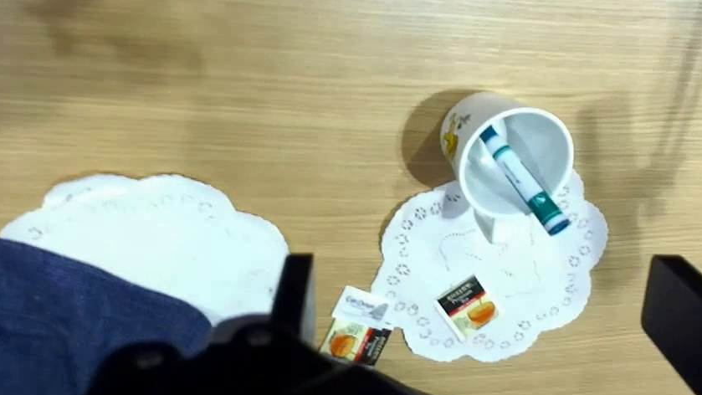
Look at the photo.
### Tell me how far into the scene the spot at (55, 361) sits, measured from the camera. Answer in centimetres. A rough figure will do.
57 centimetres or so.

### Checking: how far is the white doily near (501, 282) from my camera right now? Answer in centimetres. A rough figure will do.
63 centimetres, roughly.

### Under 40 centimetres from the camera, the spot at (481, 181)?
No

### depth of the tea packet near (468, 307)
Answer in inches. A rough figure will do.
25 inches or so.

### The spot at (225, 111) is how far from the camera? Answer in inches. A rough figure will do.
It's 20 inches away.

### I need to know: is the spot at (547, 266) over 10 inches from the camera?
Yes

